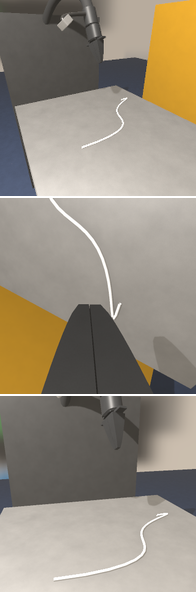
- What's the z-distance of the point at x=99, y=233 from the camera?
- 35.3 cm
- Tell me how much more distant the point at x=16, y=285 is than the point at x=187, y=299.
- 11.8 cm
- What's the camera's distance to the point at x=76, y=286?
- 42.4 cm
